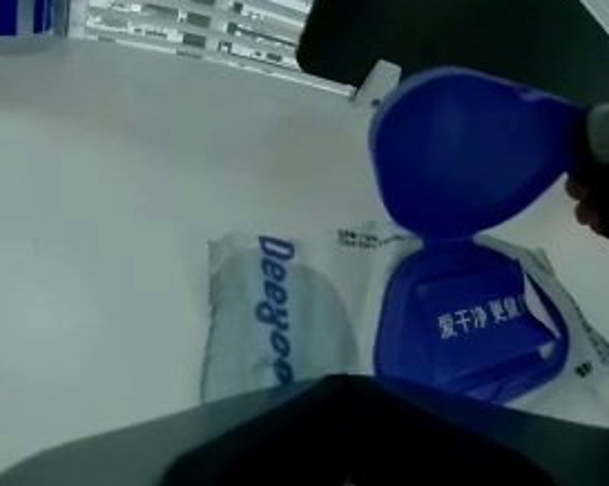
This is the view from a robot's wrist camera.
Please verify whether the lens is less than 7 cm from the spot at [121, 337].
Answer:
No
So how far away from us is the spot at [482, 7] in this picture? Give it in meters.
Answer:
0.297 m or so.
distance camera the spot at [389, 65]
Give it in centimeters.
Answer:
Looks like 33.6 cm.
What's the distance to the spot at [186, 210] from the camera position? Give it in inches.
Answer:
About 6.4 in.
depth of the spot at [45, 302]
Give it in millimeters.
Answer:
It's roughly 107 mm from the lens.
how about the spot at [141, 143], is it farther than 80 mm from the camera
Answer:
Yes
